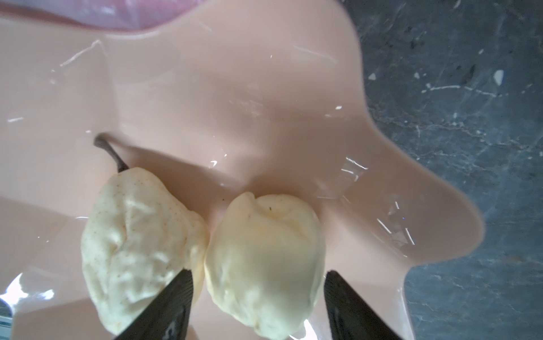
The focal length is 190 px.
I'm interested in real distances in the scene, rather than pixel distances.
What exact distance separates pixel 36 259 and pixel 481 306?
1.322 ft

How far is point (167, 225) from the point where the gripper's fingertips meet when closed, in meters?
0.05

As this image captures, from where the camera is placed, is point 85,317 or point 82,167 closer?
point 82,167

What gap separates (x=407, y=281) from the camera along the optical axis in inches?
7.60

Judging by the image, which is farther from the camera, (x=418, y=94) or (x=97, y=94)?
(x=418, y=94)

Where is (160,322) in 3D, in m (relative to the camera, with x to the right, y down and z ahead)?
(-0.034, 0.049, 0.065)

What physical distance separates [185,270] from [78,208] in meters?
0.07

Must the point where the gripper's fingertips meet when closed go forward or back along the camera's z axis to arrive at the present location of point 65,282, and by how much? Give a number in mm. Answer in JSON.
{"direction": "forward", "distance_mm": 27}

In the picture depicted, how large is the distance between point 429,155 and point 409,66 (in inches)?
2.45

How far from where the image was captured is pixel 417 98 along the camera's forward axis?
0.389 feet

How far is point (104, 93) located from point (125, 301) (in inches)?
3.41

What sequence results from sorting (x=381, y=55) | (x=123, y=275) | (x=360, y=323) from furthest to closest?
(x=381, y=55) → (x=123, y=275) → (x=360, y=323)

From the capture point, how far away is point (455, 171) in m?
0.14

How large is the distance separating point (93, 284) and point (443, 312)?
0.33m

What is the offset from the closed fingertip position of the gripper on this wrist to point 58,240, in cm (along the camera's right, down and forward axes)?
(-11.5, -1.3, 1.5)

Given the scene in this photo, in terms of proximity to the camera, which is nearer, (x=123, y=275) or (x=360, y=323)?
(x=360, y=323)

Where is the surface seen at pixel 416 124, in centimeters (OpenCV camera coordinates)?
(10.4, -2.8, 12.6)

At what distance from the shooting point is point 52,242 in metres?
0.11

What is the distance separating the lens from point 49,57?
0.224 feet

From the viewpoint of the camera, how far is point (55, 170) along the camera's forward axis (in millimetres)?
91

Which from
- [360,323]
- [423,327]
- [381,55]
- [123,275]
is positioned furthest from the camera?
[423,327]

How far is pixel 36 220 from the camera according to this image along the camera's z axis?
9.8cm

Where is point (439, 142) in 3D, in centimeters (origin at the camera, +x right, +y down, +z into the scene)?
(12.5, -1.8, 13.1)

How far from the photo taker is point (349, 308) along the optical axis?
68 millimetres

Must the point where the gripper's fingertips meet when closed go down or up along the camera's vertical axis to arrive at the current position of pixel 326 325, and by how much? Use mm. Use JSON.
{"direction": "down", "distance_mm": 64}

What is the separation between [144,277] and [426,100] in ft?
0.60

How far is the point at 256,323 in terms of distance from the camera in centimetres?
8.7
